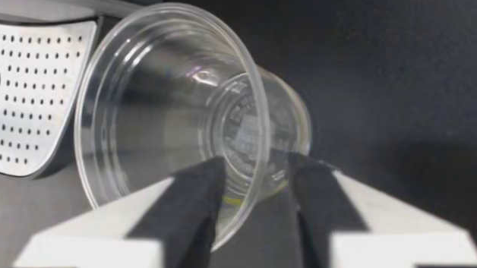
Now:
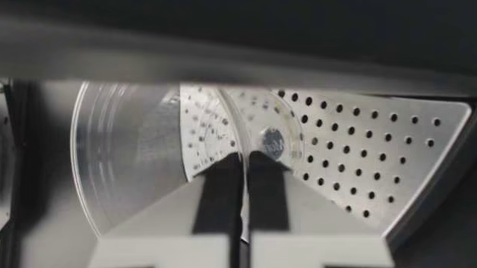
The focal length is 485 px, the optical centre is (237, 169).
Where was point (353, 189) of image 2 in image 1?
[44, 102]
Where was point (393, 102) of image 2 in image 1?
[56, 28]
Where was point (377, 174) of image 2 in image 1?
[55, 86]
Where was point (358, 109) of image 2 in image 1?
[40, 39]
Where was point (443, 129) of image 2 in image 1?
[83, 42]
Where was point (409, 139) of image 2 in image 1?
[69, 55]
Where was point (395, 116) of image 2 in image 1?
[60, 39]
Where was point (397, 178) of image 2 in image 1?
[66, 86]
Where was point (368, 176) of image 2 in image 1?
[48, 88]
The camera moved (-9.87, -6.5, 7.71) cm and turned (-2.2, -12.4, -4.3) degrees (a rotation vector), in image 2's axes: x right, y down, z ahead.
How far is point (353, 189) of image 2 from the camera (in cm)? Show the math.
Match in image 1: (44, 102)
Lens distortion: small
With the camera's turn undone = (44, 102) rotated by (2.2, 12.4, 4.3) degrees = (163, 78)
Shift in x = 163 − 353 = -190 px
Pixels from centre = 163 − 237 = -74 px
Depth = (focal length × move right − pixels from centre × move ahead) / shift = (485 × (-9.87) − (-74) × 7.71) / (-190) = (-4786.95 − (-570.54)) / (-190) = -4216.41 / (-190) = 22.2 cm
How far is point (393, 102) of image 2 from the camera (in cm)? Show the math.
Match in image 1: (56, 28)
Lens distortion: small
With the camera's turn undone = (56, 28) rotated by (2.2, 12.4, 4.3) degrees = (178, 7)
Shift in x = 178 − 393 = -215 px
Pixels from centre = 178 − 237 = -59 px
Depth = (focal length × move right − pixels from centre × move ahead) / shift = (485 × (-9.87) − (-59) × 7.71) / (-215) = (-4786.95 − (-454.89)) / (-215) = -4332.06 / (-215) = 20.1 cm
